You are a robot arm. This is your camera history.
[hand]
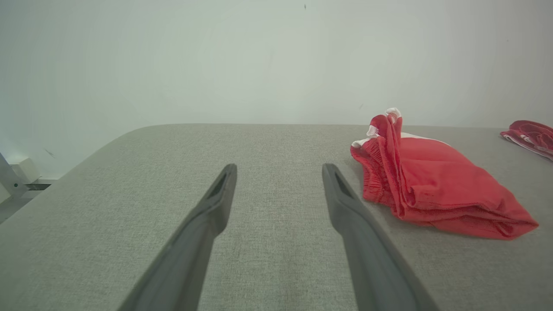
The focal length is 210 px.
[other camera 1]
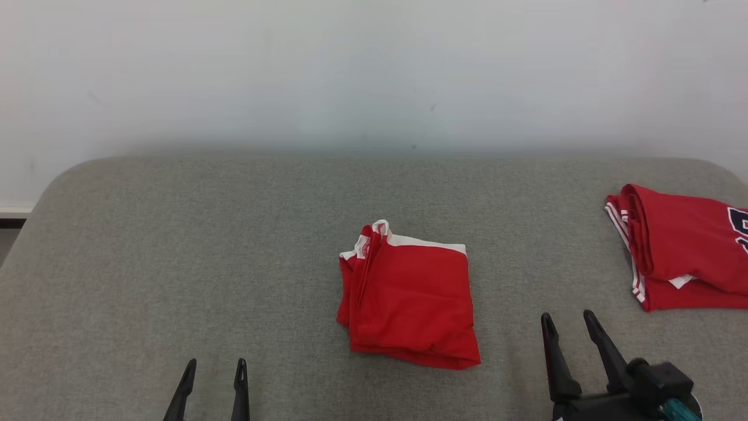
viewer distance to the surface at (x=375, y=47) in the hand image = 21.9 inches
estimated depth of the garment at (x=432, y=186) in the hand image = 8.2 inches
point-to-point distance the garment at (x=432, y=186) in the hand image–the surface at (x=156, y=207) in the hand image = 12.2 inches
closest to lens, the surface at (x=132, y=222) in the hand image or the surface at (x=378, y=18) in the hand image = the surface at (x=132, y=222) in the hand image
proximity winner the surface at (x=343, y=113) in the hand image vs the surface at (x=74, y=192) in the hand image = the surface at (x=74, y=192) in the hand image
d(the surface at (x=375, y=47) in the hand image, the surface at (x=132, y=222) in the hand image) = 26.2 inches
